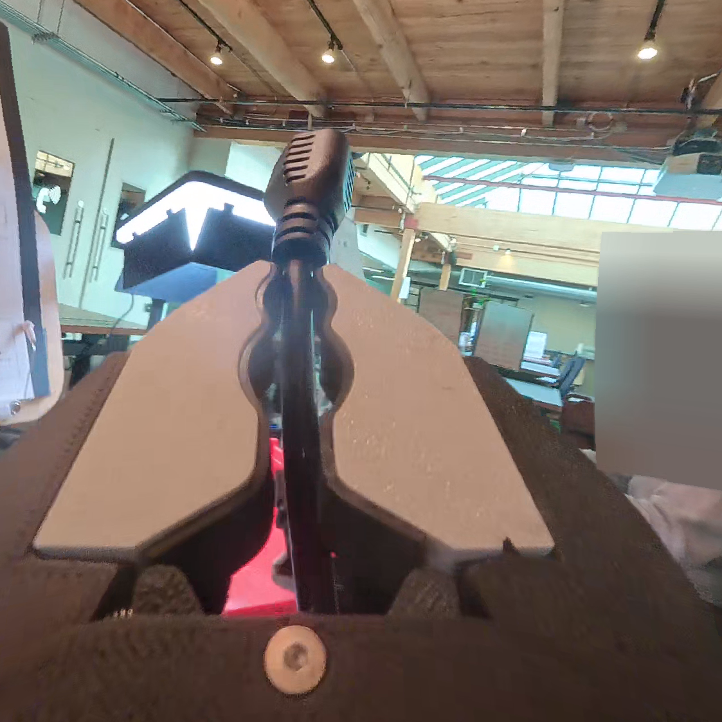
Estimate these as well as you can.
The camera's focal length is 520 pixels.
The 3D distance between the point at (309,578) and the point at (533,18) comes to 4.66 m.
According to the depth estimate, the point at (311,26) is 4.26 m from the camera.
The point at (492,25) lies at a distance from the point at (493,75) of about 0.79 m.
